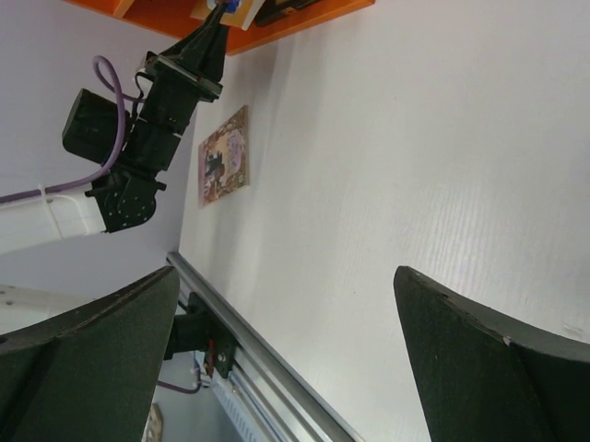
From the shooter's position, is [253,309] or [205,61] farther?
[253,309]

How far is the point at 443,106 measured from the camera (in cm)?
28.2

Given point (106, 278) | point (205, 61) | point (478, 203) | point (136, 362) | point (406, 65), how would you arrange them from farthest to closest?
point (106, 278)
point (205, 61)
point (406, 65)
point (478, 203)
point (136, 362)

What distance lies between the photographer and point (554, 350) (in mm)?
66

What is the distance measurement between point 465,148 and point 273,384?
360 millimetres

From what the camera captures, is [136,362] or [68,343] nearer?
[68,343]

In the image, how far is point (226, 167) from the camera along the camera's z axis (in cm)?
60.8

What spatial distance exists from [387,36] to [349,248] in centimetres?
20.3

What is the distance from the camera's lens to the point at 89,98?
0.385 m

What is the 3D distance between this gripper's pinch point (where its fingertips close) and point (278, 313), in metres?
0.327

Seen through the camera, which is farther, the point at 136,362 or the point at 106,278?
the point at 106,278

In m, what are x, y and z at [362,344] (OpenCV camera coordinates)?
(0.064, 0.114, 0.340)

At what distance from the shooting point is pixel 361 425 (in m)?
0.335

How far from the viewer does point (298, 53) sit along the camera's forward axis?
0.453m

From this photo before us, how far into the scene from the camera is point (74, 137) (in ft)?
1.272

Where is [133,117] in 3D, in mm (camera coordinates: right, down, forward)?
(-189, -125, 420)

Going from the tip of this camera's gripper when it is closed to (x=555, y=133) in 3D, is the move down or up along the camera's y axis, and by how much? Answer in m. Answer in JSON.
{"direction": "up", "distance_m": 0.075}

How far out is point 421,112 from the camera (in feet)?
0.978

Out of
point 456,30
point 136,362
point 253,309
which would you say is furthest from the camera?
point 253,309

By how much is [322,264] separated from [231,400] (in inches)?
11.80

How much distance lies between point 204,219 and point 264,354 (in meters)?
0.304

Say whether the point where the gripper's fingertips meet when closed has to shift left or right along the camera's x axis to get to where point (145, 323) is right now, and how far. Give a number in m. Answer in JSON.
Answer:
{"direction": "left", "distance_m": 0.044}

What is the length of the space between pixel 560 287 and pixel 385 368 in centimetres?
15.8

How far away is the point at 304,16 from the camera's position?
0.425m

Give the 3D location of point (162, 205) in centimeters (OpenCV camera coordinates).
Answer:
(-31.0, -4.3, 84.7)

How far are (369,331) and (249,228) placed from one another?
0.260 metres

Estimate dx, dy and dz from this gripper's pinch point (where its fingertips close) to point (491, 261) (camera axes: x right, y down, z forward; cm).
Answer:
(13.8, 0.5, 9.6)
